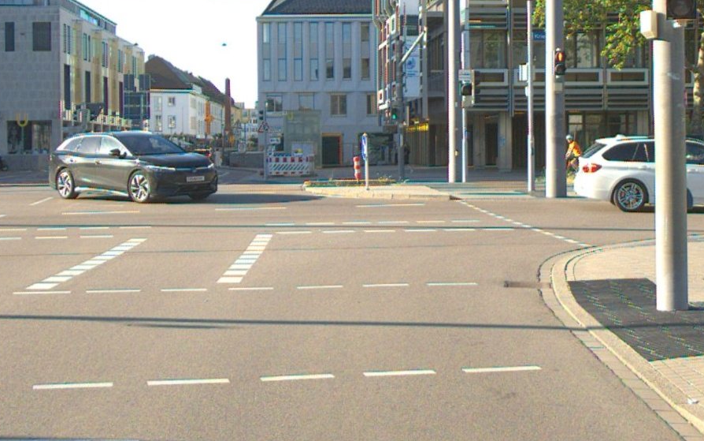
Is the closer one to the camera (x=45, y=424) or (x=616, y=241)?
(x=45, y=424)

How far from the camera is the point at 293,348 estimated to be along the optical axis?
939 cm

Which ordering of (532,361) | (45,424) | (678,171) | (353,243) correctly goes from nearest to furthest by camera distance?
(45,424) < (532,361) < (353,243) < (678,171)

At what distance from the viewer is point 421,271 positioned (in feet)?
47.5

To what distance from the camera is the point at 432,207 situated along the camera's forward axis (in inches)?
1035

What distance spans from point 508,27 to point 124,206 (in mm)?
40825

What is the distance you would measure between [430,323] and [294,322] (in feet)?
3.69

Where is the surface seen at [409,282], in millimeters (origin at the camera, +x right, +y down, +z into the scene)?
(617, 620, 13507)

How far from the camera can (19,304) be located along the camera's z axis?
11757 mm

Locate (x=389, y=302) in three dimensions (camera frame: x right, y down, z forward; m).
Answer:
(0.35, 0.72, 11.84)

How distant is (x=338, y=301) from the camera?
39.0 ft

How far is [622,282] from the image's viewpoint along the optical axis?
1336cm

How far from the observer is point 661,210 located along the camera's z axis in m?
25.3

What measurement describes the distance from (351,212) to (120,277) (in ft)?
36.6

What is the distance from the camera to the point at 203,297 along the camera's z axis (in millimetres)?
12380

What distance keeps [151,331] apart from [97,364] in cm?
133

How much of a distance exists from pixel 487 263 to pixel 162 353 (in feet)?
23.2

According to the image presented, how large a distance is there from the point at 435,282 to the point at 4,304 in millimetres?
4376

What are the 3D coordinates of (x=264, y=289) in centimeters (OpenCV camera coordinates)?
(-89, 66, 1296)

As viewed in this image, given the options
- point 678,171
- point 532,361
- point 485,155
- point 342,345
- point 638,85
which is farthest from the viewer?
point 485,155

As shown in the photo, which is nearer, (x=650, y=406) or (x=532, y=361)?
(x=650, y=406)

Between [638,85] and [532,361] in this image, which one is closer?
[532,361]

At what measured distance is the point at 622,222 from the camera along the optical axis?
22.6 m
